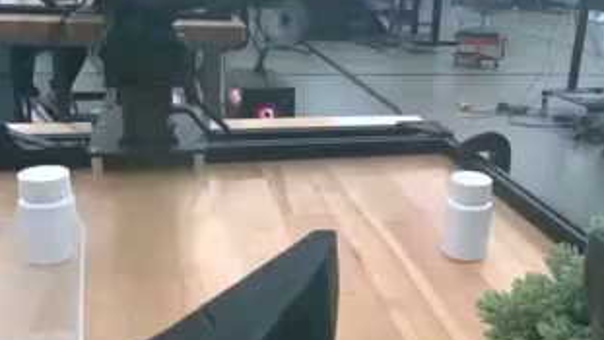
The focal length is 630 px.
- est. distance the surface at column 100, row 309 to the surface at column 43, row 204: 4 in
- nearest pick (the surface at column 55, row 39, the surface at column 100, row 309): The surface at column 100, row 309
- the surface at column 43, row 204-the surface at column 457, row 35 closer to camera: The surface at column 43, row 204
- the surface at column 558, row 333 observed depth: 10 in
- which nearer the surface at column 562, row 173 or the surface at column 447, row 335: The surface at column 447, row 335
